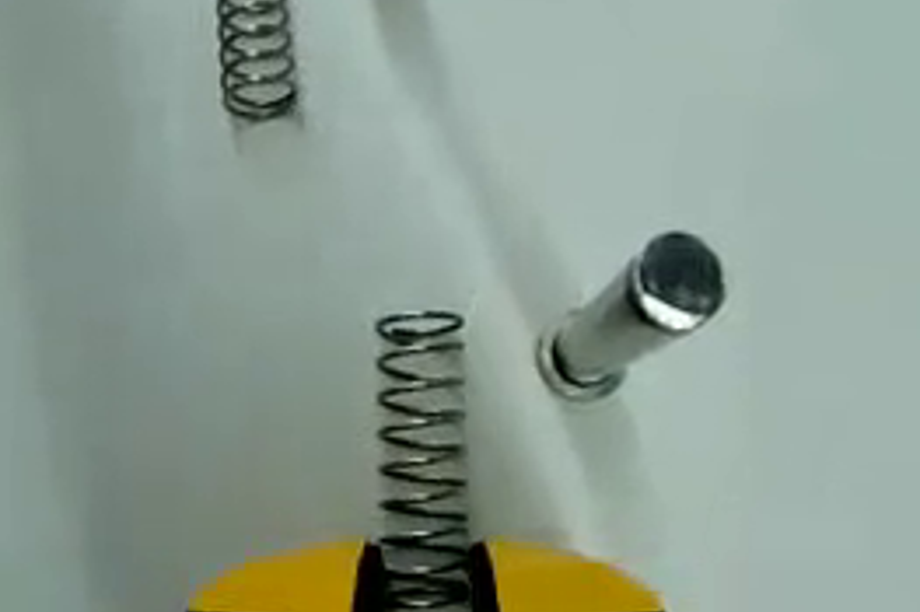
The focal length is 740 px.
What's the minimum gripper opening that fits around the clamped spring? 0.6 inches
